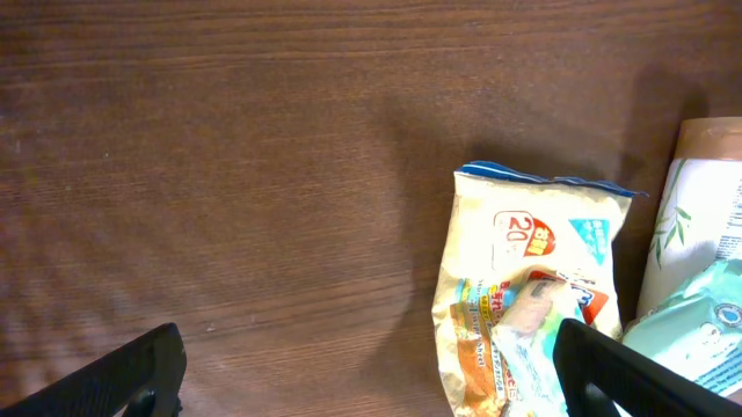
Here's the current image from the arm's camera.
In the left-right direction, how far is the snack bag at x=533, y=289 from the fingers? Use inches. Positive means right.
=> 3.7
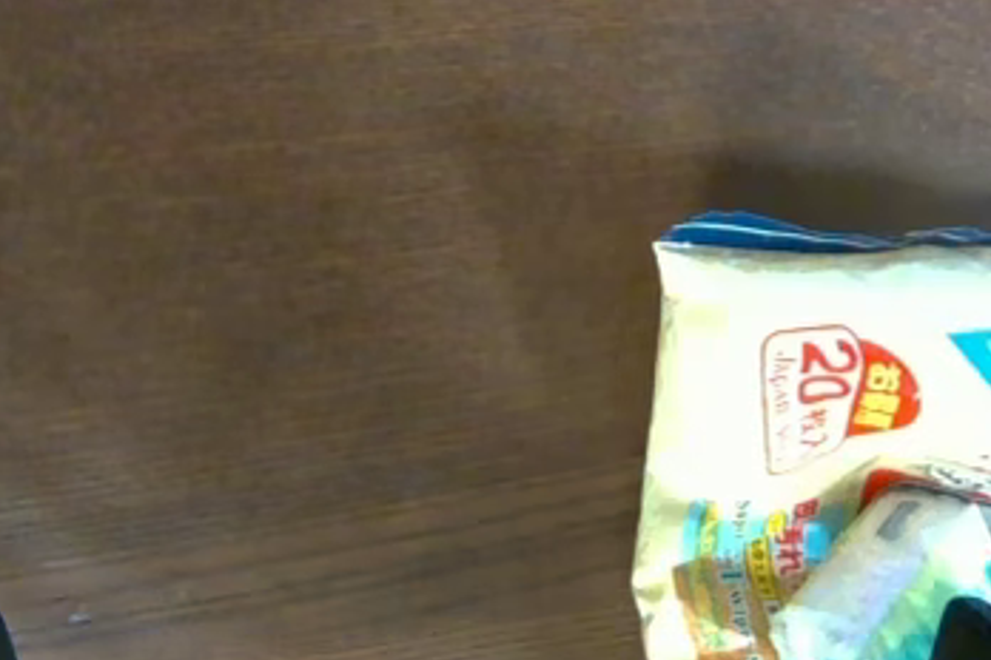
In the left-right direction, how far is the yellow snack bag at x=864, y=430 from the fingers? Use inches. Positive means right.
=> 3.5
